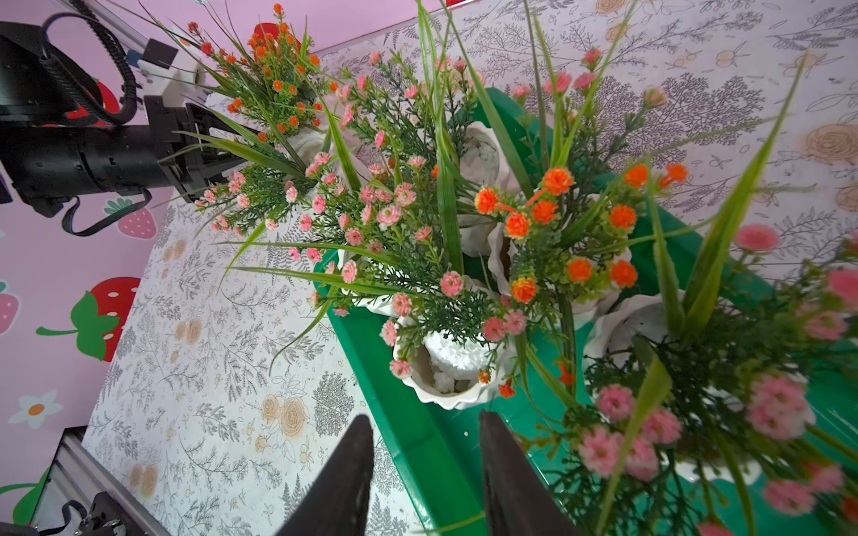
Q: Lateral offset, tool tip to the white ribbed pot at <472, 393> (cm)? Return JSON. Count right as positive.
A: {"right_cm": 2.9}
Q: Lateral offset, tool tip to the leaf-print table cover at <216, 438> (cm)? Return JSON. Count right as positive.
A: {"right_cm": -28.2}
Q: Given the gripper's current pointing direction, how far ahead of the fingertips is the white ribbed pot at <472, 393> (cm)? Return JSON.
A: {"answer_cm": 7.4}
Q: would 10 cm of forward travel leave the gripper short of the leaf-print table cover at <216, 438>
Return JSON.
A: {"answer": true}
